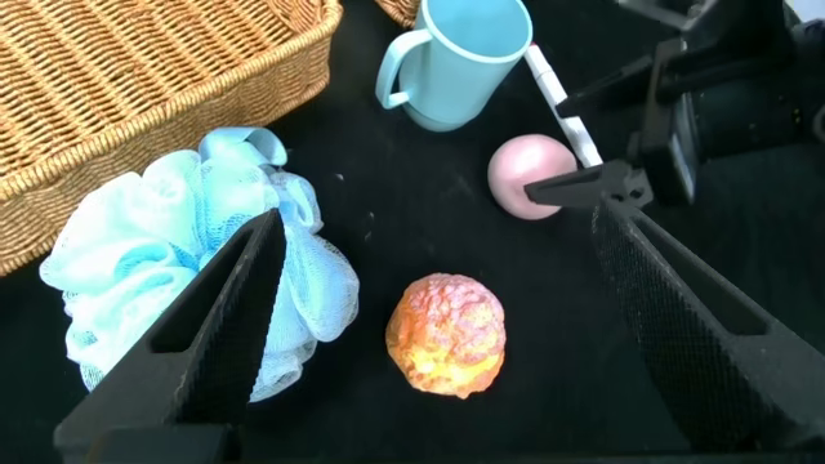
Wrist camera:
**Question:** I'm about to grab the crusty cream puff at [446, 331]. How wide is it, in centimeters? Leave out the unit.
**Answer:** 7

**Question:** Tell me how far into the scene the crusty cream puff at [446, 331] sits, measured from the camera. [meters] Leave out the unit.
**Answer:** 0.24

